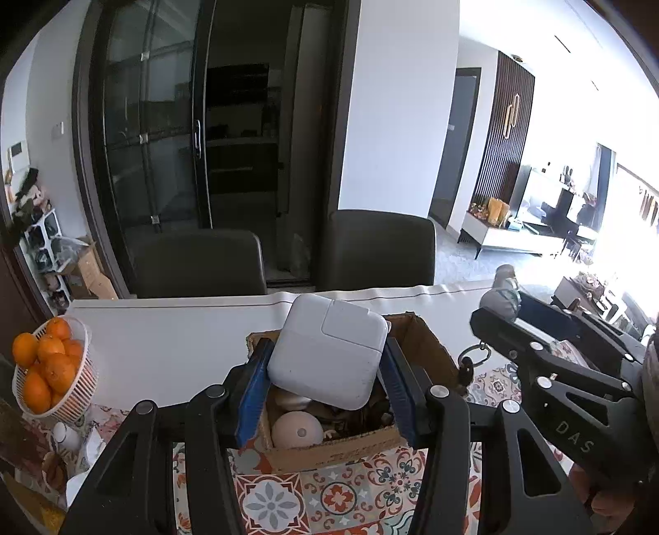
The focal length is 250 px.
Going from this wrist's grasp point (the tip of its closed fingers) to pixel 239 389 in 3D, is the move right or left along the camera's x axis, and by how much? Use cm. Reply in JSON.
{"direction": "left", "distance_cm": 3.0}

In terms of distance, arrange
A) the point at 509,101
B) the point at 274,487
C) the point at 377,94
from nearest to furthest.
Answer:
the point at 274,487, the point at 377,94, the point at 509,101

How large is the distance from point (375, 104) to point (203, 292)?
1.164m

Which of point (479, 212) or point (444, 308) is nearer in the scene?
point (444, 308)

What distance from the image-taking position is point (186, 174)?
1.162 meters

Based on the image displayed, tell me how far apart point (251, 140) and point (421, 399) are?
315.8cm

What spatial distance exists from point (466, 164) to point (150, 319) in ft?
10.071

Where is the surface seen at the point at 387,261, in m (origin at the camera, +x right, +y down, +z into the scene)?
(0.191, -0.057, 0.783)

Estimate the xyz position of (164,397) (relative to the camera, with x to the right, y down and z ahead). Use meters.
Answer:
(-0.279, 0.203, 0.337)

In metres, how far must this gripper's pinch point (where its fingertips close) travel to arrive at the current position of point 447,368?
0.231

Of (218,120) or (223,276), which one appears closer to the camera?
(223,276)

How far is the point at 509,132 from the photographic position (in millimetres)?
1818

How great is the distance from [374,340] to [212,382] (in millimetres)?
386

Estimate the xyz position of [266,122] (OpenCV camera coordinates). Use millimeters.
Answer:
(-727, -1892, 2556)

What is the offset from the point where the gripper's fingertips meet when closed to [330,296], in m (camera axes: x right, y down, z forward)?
(0.009, 0.003, 0.463)

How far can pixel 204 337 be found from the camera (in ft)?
1.506

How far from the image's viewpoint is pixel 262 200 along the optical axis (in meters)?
2.934

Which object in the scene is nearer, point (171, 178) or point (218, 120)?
point (171, 178)

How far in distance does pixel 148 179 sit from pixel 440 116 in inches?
67.48

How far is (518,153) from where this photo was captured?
2010 mm

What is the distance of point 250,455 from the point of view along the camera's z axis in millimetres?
292

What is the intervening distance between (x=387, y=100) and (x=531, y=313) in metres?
1.311

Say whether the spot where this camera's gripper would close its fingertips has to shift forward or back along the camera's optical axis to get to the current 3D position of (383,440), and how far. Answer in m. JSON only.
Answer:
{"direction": "forward", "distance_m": 0.108}

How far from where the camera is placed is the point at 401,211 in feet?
4.808

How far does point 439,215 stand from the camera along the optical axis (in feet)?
10.398

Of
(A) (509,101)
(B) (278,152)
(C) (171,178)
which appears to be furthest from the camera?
(A) (509,101)

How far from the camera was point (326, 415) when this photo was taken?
0.348m
